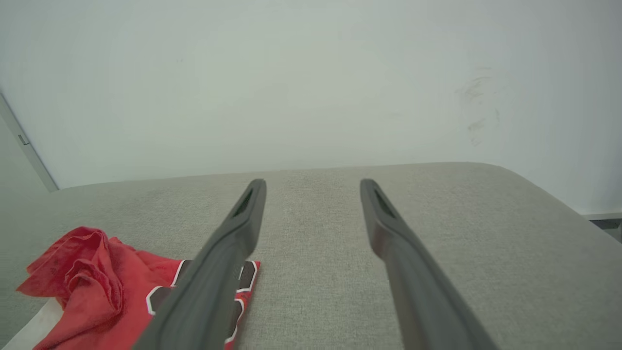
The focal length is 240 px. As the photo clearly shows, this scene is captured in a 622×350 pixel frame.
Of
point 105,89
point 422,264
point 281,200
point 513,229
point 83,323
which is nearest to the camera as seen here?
point 422,264

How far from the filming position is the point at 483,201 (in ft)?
1.132

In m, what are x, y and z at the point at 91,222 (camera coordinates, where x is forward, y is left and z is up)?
(0.388, 0.366, -0.089)

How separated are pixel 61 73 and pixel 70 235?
745 millimetres

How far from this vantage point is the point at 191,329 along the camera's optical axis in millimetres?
54

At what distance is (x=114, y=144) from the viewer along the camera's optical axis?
0.762m

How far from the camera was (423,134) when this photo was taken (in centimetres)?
63.0

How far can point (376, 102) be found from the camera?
2.002ft

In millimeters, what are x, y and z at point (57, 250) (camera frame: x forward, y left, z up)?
(225, 250, -80)

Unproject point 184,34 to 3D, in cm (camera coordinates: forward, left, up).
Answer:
(59.5, 31.4, 34.4)

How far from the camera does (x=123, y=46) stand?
62.5cm

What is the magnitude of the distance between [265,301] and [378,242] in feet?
0.631

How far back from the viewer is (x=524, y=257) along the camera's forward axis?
0.250m

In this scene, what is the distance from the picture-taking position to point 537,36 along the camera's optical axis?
0.504 metres

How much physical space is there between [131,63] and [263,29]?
387 mm

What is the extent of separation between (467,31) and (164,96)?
786mm

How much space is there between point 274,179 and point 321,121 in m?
0.252

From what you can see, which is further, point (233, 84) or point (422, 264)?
point (233, 84)

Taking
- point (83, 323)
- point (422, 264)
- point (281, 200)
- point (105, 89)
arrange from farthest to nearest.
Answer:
point (105, 89) → point (281, 200) → point (83, 323) → point (422, 264)

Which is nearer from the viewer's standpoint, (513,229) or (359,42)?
(513,229)

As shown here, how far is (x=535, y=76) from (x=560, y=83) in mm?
65

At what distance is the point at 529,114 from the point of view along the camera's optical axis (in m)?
0.575

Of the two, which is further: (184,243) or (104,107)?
(104,107)
